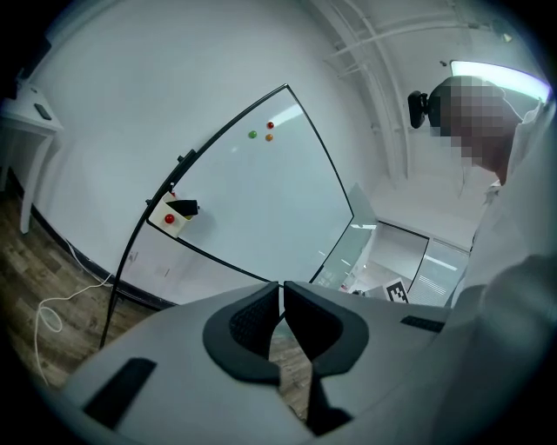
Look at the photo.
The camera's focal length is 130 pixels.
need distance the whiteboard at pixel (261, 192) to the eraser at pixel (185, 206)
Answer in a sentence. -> The segment joining the whiteboard at pixel (261, 192) and the eraser at pixel (185, 206) has a length of 0.33 meters.
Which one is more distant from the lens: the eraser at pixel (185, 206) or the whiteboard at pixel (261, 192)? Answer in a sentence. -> Ranking the eraser at pixel (185, 206) and the whiteboard at pixel (261, 192) by depth, the farther comes out as the whiteboard.
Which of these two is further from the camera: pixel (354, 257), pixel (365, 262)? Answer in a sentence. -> Comparing pixel (354, 257) with pixel (365, 262), the object at greater depth is pixel (365, 262).
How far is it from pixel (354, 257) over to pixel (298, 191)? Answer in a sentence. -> distance from pixel (354, 257) to pixel (298, 191) is roughly 1.62 meters
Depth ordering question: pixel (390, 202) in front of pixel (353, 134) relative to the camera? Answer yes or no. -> no
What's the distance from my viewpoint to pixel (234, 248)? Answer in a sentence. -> Looking through the camera, pixel (234, 248) is about 0.62 meters away.
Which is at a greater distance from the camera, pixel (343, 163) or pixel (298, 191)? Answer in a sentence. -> Looking at pixel (343, 163) and pixel (298, 191), the one further back is pixel (343, 163).
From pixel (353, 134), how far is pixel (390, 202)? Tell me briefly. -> Straight-line distance, pixel (353, 134) to pixel (390, 202): 1.34 meters.
